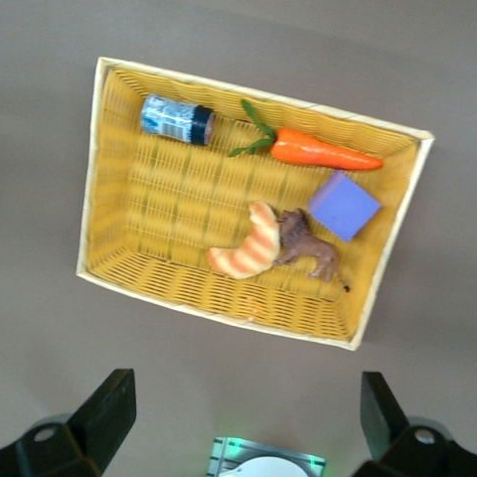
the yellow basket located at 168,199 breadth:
383 mm
